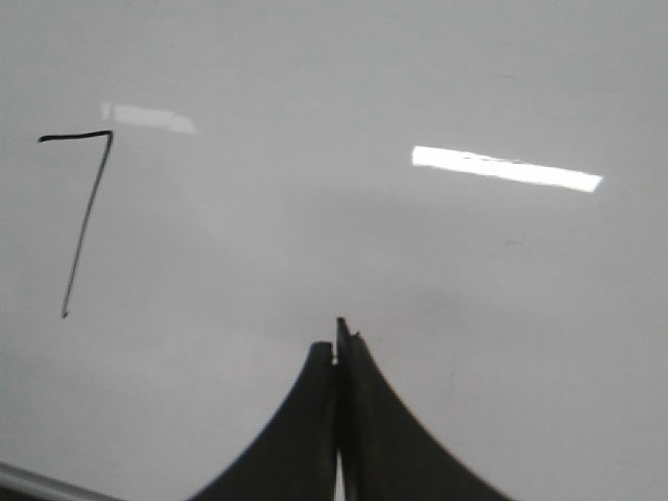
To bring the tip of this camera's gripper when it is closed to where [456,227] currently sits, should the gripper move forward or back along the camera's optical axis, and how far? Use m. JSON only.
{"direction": "forward", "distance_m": 0.207}

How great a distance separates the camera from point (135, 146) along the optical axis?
385 millimetres

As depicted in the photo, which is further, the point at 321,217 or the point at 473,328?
the point at 321,217

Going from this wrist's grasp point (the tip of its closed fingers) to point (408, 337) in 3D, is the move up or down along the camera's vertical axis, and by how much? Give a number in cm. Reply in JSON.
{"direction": "down", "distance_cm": 3.2}

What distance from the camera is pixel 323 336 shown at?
0.344m

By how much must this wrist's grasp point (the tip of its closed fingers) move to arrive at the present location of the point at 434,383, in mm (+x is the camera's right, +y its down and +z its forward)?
(63, 60, 208)

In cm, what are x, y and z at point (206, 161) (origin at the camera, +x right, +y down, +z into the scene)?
(-8.9, -5.5, 36.9)

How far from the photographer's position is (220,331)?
1.196ft

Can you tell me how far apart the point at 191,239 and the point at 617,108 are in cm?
28.8

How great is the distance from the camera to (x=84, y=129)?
0.396 metres

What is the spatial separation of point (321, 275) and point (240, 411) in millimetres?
116

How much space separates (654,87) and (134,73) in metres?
0.345

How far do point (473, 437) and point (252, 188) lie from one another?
0.217 metres

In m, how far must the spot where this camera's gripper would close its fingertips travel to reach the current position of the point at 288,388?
0.247

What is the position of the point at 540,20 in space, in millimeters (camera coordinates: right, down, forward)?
(125, -130, 310)

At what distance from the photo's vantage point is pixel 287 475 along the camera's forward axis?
6.6cm

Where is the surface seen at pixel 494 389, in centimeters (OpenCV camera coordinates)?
(10.0, 9.3, 31.7)

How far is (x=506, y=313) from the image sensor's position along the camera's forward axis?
12.47 inches

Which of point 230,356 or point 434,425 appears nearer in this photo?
point 434,425

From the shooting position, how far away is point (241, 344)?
36.0 cm

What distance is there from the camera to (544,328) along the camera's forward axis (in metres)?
0.312

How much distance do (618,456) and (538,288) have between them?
10.6cm

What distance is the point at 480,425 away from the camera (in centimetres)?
31.8

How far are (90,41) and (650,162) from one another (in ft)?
1.286

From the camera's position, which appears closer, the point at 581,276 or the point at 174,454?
the point at 581,276
